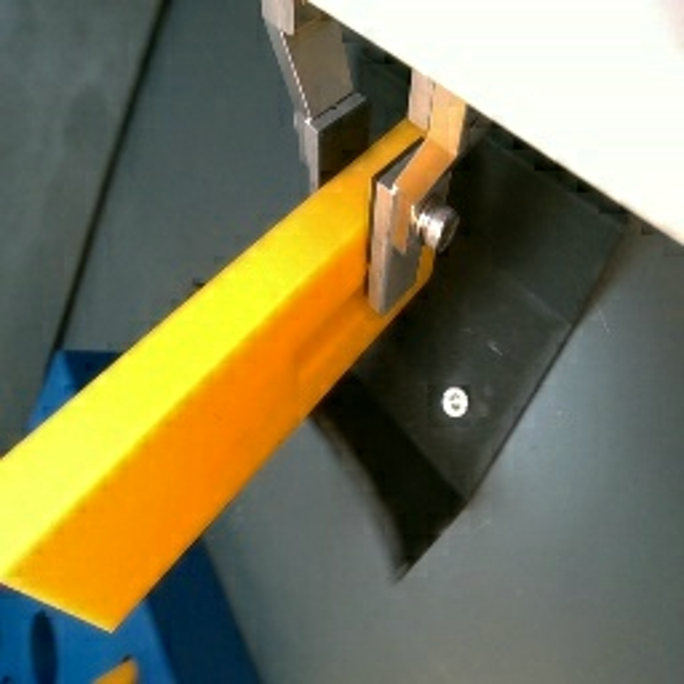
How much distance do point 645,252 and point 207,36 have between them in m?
0.28

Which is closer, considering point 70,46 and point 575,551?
point 575,551

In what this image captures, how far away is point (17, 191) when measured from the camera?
0.33 meters

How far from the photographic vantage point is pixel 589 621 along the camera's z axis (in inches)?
6.40

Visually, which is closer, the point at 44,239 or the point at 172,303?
the point at 172,303

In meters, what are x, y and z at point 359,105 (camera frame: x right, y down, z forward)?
(0.009, -0.064, 0.148)

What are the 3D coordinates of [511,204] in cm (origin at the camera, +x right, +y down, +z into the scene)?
(6.7, -4.0, 15.8)

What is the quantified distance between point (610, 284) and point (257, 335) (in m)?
0.14

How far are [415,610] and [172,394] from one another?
150mm

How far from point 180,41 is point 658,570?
0.36 meters

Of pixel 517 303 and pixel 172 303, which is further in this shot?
pixel 172 303

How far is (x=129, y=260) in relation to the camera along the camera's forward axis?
331 mm

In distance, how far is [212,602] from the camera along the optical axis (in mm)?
258

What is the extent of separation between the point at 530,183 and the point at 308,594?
19.1 cm

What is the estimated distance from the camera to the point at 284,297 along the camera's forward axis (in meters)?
0.12

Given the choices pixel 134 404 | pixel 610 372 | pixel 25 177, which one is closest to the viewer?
pixel 134 404

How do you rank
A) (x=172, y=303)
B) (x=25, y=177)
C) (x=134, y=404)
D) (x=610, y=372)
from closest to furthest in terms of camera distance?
1. (x=134, y=404)
2. (x=610, y=372)
3. (x=172, y=303)
4. (x=25, y=177)

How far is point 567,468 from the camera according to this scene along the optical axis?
0.17 m

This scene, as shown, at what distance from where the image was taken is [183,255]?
297 millimetres

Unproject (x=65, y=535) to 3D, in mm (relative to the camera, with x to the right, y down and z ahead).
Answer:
(-64, 34, 98)

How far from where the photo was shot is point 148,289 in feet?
1.04

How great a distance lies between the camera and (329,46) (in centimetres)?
13.6

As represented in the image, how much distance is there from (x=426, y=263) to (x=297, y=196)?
0.315 feet
